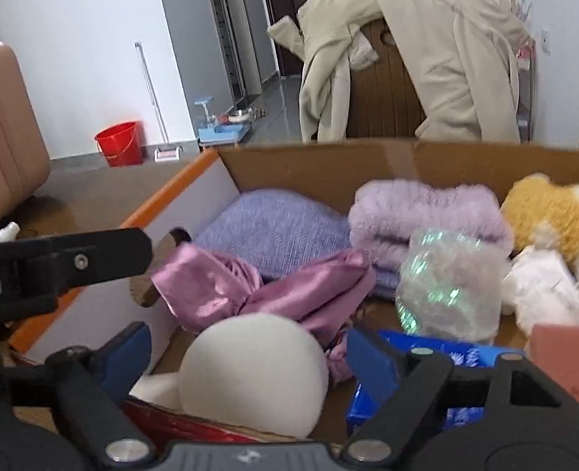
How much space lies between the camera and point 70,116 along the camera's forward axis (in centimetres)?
278.6

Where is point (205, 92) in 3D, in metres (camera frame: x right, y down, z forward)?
(-0.605, -1.052, 2.863)

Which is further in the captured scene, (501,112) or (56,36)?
(56,36)

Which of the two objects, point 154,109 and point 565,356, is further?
point 154,109

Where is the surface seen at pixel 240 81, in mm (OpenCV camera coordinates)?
(-438, -1429, 3628)

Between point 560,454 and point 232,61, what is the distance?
147.54 inches

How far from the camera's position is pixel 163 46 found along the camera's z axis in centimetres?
237.2

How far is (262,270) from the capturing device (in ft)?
0.801

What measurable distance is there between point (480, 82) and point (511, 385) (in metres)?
0.852

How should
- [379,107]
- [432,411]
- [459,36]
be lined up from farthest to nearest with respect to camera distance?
1. [379,107]
2. [459,36]
3. [432,411]

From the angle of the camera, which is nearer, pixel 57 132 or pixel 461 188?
pixel 461 188

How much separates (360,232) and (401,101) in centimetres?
72.7

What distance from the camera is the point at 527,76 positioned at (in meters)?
1.506

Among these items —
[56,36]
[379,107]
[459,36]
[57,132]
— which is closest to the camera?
[459,36]

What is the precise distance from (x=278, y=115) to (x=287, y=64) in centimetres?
152.9

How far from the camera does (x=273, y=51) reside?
428.9 centimetres

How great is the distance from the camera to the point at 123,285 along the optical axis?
0.701 feet

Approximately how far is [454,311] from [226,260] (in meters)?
0.127

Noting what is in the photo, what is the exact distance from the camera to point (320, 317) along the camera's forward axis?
0.189 metres

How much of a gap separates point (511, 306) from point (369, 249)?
89 millimetres

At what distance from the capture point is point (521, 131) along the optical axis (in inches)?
64.45

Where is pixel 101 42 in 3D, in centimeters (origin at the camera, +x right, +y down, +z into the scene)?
(-127.7, -134.3, 240.5)

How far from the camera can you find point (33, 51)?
8.225ft
